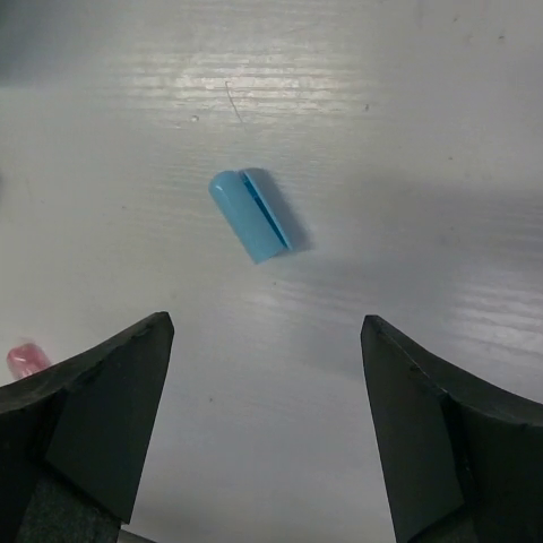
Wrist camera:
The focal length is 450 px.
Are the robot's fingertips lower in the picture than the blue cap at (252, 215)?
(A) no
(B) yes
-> B
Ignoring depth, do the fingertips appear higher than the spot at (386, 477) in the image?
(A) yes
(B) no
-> A
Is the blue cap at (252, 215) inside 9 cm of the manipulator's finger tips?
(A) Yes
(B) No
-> A
